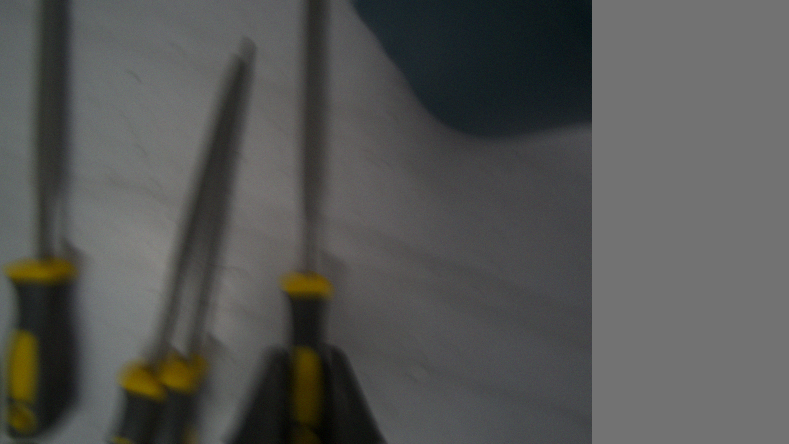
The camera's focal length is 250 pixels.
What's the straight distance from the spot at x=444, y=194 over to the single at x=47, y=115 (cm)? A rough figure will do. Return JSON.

{"estimate_cm": 16}

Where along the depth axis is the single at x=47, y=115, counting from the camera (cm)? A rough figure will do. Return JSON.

{"estimate_cm": 10}

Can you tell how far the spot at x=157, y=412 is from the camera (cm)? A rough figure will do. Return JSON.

{"estimate_cm": 9}

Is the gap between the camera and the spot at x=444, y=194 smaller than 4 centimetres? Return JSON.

{"estimate": false}

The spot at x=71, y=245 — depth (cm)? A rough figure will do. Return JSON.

{"estimate_cm": 10}

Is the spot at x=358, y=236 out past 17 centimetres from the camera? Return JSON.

{"estimate": false}

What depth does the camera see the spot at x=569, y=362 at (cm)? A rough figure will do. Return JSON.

{"estimate_cm": 10}

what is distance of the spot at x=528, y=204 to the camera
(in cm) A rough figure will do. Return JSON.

{"estimate_cm": 10}

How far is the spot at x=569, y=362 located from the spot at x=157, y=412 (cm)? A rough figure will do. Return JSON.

{"estimate_cm": 17}

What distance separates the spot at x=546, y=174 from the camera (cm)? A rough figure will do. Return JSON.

{"estimate_cm": 10}

